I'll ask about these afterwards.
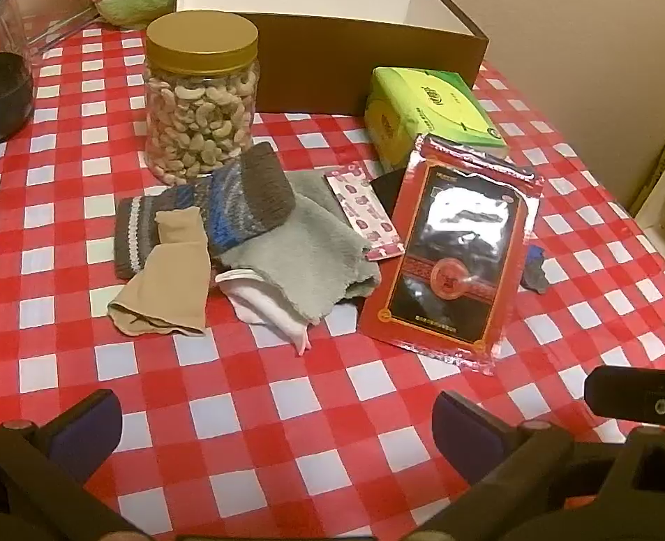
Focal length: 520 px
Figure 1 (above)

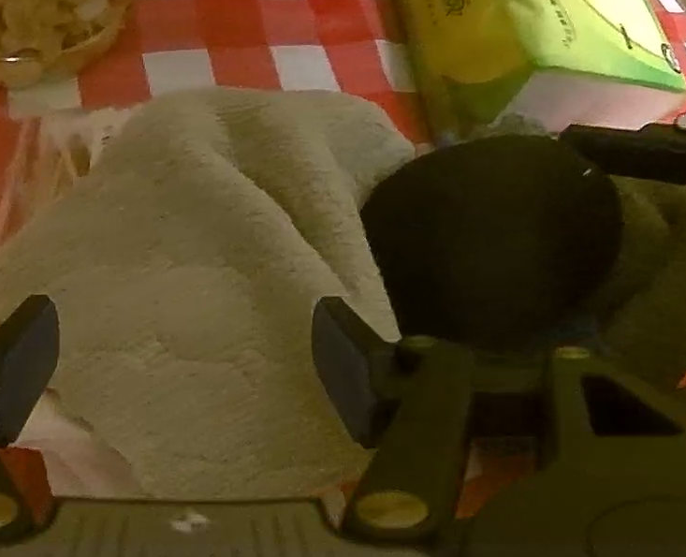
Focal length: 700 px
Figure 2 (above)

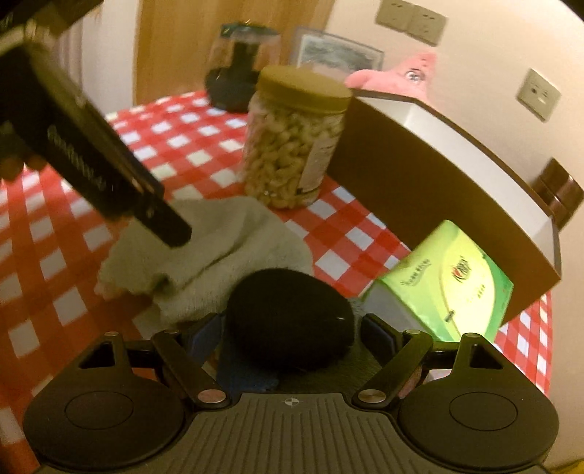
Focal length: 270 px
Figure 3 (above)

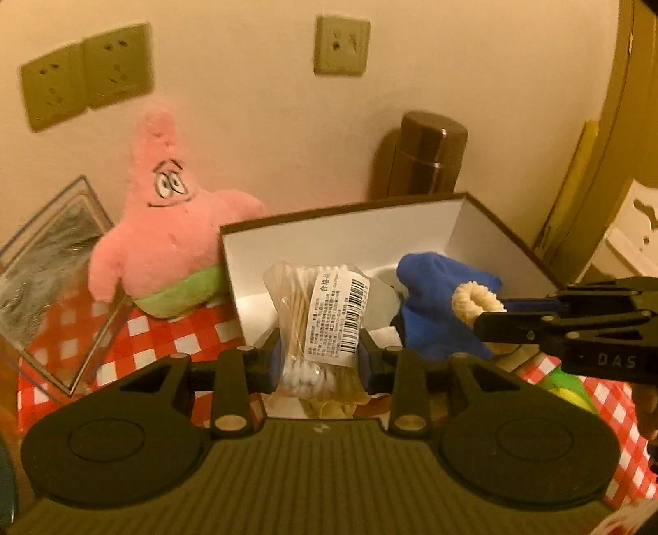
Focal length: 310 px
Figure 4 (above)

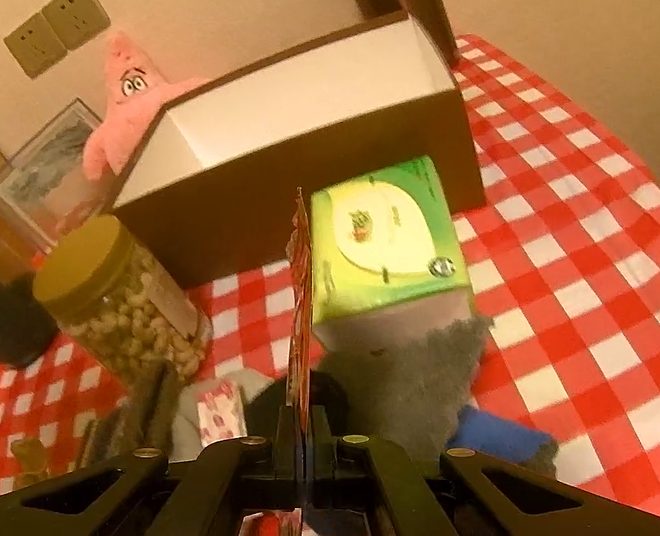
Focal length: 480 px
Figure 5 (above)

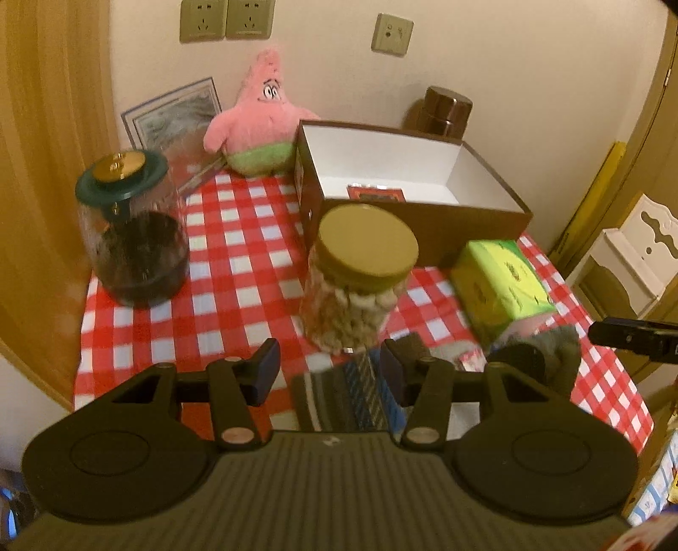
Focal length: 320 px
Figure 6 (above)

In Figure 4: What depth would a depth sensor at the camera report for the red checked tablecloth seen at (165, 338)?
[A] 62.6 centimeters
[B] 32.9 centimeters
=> B
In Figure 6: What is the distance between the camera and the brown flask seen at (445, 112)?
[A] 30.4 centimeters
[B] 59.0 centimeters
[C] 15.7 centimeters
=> B
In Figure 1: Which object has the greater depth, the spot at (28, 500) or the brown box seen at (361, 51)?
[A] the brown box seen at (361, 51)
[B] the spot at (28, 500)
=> A
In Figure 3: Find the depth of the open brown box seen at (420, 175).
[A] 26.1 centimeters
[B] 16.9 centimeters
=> A
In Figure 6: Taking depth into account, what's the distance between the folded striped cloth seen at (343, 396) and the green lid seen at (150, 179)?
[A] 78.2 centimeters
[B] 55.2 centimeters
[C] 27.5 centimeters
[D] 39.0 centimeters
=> C
